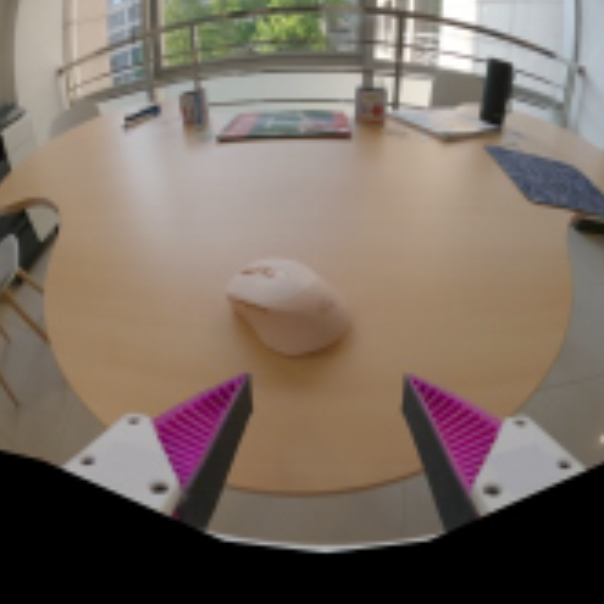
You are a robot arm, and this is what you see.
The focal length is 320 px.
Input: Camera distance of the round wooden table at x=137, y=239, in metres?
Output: 0.363m
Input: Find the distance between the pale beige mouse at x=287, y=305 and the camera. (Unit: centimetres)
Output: 23.5cm
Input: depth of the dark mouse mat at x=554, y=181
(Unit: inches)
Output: 18.0in
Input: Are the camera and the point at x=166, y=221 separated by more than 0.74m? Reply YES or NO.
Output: NO
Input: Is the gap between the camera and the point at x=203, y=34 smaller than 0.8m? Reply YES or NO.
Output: NO
